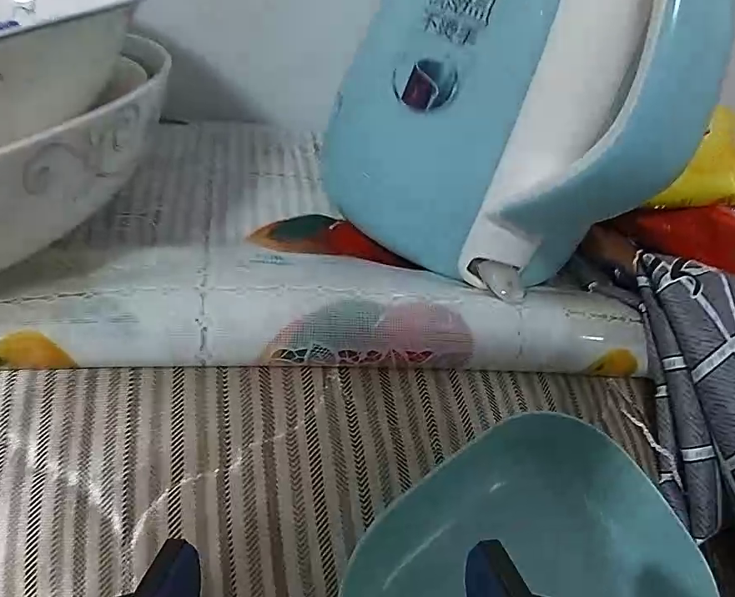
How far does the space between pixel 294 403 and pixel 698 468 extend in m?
0.186

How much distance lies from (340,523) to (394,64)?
0.588 ft

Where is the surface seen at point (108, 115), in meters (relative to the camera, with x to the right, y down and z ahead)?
(-0.080, -0.063, 0.142)

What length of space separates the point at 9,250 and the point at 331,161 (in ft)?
0.502

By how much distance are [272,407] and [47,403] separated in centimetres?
8.3

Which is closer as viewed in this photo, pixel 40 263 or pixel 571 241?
pixel 40 263

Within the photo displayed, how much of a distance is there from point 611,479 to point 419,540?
8.5 cm

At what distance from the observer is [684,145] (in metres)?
0.131

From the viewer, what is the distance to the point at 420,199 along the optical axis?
0.218 metres

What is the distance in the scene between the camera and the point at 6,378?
0.497 feet

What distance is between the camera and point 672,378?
20.9 cm

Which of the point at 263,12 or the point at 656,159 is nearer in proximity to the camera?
the point at 656,159

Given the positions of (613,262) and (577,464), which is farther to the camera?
(613,262)

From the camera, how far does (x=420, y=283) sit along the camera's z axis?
0.208m

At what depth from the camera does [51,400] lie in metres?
0.153

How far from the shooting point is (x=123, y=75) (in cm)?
18.6

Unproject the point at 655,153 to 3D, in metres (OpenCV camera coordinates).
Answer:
(0.085, -0.048, 0.132)

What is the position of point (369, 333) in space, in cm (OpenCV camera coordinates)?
(0.1, 1.2, 18.3)

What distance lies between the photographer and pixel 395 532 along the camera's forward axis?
5.37 inches

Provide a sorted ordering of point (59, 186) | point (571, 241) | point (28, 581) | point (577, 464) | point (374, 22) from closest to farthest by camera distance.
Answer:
1. point (28, 581)
2. point (59, 186)
3. point (577, 464)
4. point (374, 22)
5. point (571, 241)

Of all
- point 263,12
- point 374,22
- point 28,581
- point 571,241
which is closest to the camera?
point 28,581

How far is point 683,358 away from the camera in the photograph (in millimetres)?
207

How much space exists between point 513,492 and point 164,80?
204 millimetres
